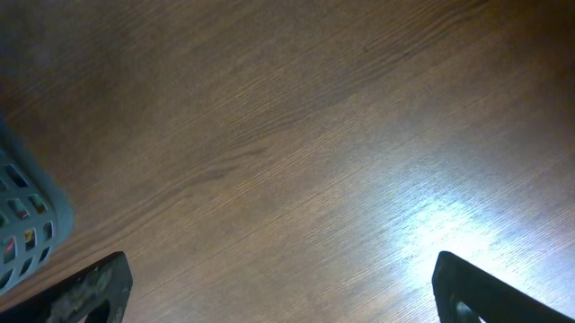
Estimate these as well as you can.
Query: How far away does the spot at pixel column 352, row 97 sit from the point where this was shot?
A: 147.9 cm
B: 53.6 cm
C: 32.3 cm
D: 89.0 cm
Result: C
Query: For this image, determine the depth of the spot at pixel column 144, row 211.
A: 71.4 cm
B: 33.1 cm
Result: B
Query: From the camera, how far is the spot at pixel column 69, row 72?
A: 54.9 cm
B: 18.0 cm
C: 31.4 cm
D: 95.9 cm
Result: C
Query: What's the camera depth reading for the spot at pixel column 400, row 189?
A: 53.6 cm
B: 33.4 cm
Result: B
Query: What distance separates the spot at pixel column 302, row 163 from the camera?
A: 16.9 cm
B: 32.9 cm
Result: B
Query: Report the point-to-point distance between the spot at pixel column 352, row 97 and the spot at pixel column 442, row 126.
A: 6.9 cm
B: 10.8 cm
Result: B
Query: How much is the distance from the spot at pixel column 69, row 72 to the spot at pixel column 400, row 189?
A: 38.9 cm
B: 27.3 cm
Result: A
